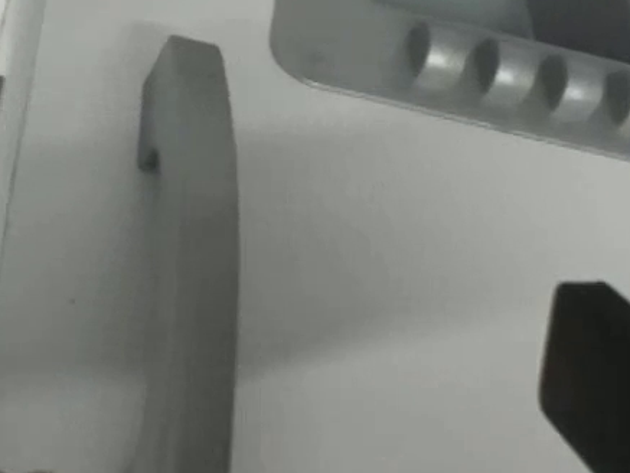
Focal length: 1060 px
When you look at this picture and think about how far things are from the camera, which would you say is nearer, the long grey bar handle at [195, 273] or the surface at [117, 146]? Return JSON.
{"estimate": "long grey bar handle at [195, 273]"}
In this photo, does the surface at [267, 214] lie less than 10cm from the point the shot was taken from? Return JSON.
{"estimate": false}
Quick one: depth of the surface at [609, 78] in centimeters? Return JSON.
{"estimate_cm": 30.8}
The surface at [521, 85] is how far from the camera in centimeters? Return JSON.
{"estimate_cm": 28.9}
